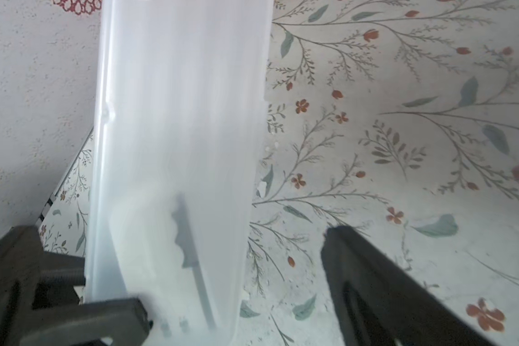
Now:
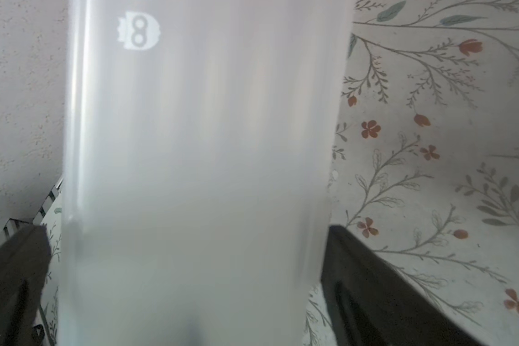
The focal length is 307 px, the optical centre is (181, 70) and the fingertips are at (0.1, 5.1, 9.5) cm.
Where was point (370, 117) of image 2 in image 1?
[302, 97]
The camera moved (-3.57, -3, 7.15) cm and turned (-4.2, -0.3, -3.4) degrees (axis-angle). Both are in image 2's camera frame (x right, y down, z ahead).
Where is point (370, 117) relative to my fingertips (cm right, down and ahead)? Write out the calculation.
In image 1: (302, 97)
Lens distortion: small
Without the rotation = (302, 97) rotated by (4.2, 0.3, 3.4) degrees = (302, 82)
Parallax in x = 302 − 370 = -68 px
Pixels from centre = 302 − 181 = 121 px
Depth = (focal length × move right − pixels from centre × move ahead) ÷ parallax = (307 × (-3.57) − 121 × 7.15) ÷ (-68) = (-1095.99 − 865.15) ÷ (-68) = -1961.14 ÷ (-68) = 28.8 cm
Right of the camera ≈ 17.8 cm
Down from the camera ≈ 4.2 cm
Offset = (right, down, depth) − fingertips = (17.8, 4.2, 28.8) − (0.1, 5.1, 9.5) = (17.7, -0.9, 19.3) cm
Would the fingertips close on that exact spot? no
